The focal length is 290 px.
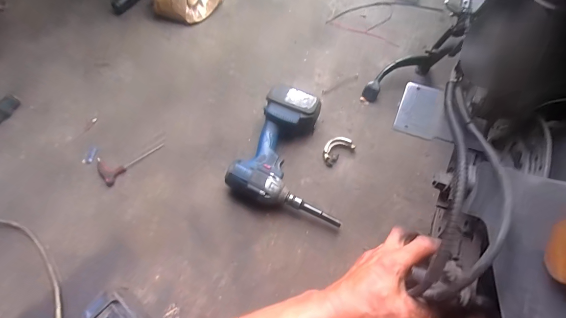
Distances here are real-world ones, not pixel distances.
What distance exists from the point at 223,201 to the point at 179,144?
17.5cm

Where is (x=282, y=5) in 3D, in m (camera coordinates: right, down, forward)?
(-0.001, -0.440, 0.834)

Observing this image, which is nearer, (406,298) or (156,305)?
(406,298)

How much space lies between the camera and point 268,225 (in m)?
0.55

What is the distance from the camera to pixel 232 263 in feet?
1.75

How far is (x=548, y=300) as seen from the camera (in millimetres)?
203

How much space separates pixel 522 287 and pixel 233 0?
883 millimetres

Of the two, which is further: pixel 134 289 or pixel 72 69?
pixel 72 69

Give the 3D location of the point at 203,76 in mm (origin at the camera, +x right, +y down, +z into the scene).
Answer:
(-199, -207, 729)

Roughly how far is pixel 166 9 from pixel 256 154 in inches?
19.23

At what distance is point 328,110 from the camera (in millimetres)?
682

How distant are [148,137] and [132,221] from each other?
0.19 meters

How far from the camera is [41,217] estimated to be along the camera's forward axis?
2.032 feet

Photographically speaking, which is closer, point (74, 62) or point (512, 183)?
point (512, 183)

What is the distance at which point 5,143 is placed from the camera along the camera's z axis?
0.65m

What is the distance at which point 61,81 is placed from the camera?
69.0 cm

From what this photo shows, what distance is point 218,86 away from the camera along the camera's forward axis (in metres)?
0.72

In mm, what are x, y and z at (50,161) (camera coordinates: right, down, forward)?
(-502, 6, 629)

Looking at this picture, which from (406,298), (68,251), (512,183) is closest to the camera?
(512,183)

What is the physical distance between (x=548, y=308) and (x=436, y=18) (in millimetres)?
842

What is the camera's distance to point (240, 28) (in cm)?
78.6

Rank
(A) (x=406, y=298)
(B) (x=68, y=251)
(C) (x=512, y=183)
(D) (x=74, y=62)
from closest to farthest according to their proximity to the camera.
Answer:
(C) (x=512, y=183) < (A) (x=406, y=298) < (B) (x=68, y=251) < (D) (x=74, y=62)

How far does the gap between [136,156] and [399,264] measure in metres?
0.57
